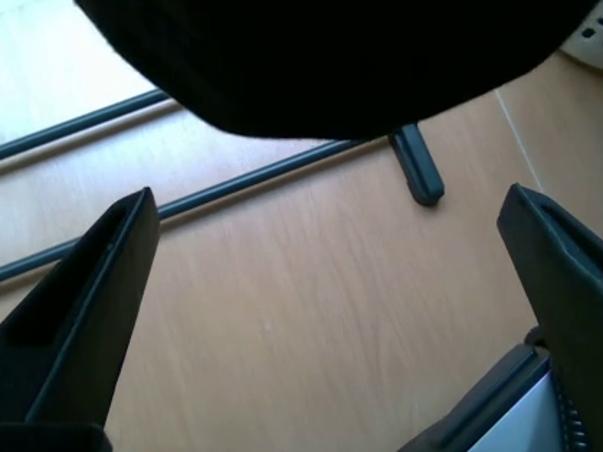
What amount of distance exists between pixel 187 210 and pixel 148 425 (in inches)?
11.30

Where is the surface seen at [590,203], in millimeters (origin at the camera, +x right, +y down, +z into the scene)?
(424, -33, 691)

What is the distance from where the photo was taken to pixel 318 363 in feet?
2.087

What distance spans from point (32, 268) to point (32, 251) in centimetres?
3.5

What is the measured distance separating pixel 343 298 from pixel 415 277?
0.347 feet

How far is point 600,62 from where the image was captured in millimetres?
692

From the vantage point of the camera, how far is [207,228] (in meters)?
0.657

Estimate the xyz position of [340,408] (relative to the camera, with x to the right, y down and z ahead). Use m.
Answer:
(0.051, 0.243, 0.629)

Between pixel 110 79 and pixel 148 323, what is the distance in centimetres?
35.8

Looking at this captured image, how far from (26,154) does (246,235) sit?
1.105 feet

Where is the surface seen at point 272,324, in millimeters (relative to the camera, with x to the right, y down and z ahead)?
(-40, 134, 641)

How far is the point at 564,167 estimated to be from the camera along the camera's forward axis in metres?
0.698

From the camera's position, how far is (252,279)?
0.649 meters

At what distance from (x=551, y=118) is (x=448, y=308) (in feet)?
1.085

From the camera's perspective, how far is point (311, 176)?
2.217 ft

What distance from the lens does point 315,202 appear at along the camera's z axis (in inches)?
26.39

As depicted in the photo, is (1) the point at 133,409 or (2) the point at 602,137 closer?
(1) the point at 133,409

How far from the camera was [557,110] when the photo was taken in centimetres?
71.1

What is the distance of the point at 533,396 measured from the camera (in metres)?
0.394
